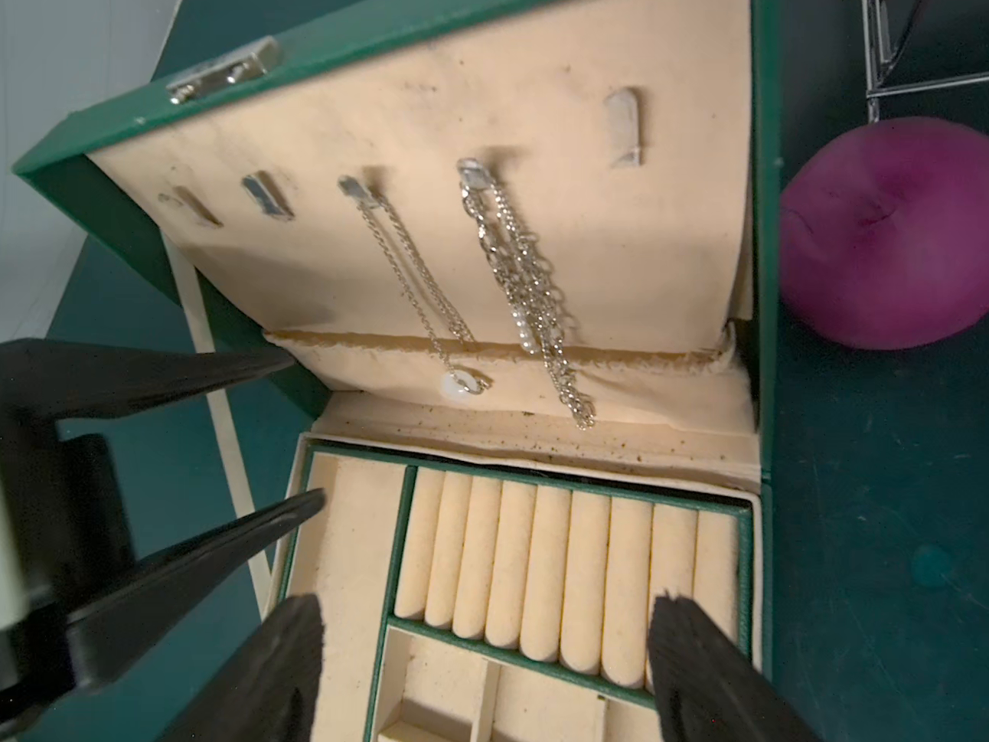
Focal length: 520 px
(1) vertical gripper-frame offset to the magenta ball at (x=910, y=210)?
Solution: Up: 45 mm
(2) Must the end effector translate rightward to align with the magenta ball at (x=910, y=210)?
Solution: Yes
(3) Would the hand remain short of the magenta ball at (x=910, y=210) following a 250 mm forward move along its axis?
Solution: No
